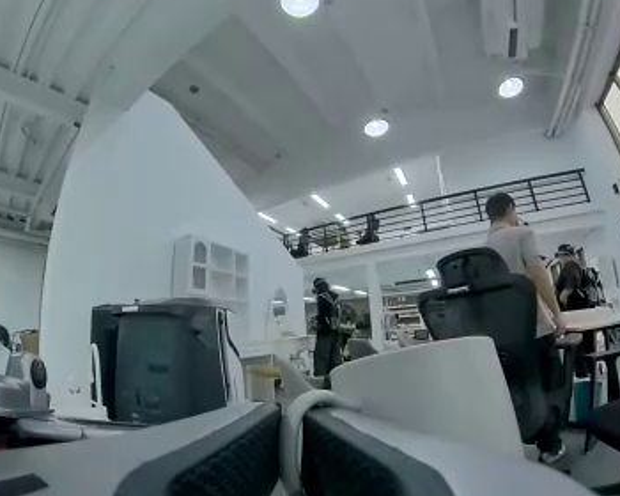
> Estimate, in the real 3D scene, the distance from the point at 254,280 to the point at 266,186. No need to be exact.
15 ft
> Estimate, in the real 3D scene, the distance from the point at 519,144 to the point at 117,151. No need to be exact.
22 ft
> Estimate, in the real 3D scene, the distance from the point at 317,110 to the point at 532,188. No need to be exact.
15 ft
> What's the depth of the point at 317,110 in this frame? No need to be exact.
18 ft
> From the camera's viewpoint, is the point at 254,280 closer in than the point at 532,188?
Yes
> Checking: how far is the point at 519,144 from my camera right now? No need to be exact.
15 ft
